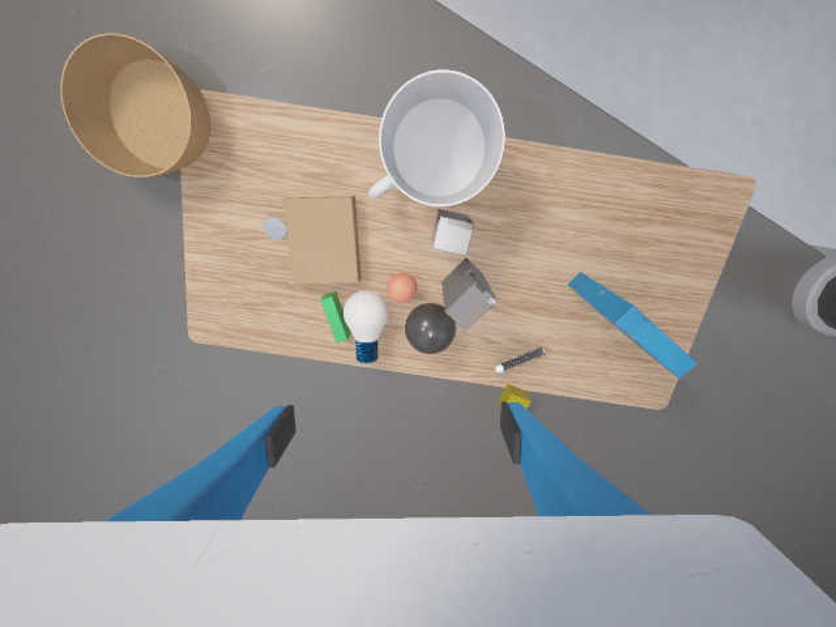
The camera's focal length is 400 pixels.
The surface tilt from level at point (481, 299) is 1 degree.
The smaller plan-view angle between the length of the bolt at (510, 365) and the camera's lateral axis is 26 degrees.
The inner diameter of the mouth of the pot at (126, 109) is 0.11 m.
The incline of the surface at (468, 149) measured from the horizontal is 0 degrees.
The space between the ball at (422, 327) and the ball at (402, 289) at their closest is 0.01 m.
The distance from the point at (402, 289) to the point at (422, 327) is 0.05 m.
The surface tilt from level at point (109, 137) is 78 degrees.
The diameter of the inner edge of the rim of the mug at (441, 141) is 0.10 m.
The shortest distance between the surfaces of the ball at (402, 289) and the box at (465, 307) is 0.03 m.
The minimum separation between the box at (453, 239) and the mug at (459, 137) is 0.01 m.
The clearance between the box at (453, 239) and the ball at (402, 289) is 0.05 m.
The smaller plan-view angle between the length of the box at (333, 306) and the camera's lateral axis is 75 degrees.
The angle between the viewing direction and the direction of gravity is 19 degrees.
